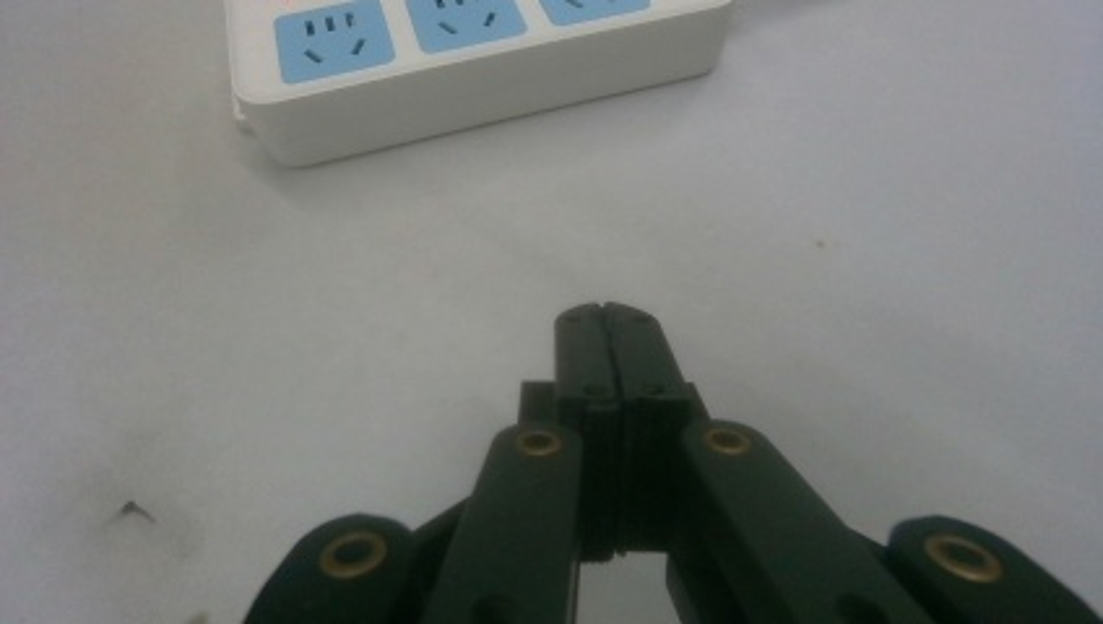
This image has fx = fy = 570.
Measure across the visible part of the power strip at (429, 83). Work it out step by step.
Physical size: about 13.7 cm
Opposite edges: (232, 83), (654, 83)
Size in the image = 654 - 232 = 422 px
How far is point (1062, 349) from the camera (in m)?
0.16
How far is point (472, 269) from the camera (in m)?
0.17
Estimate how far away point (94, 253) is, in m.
0.17
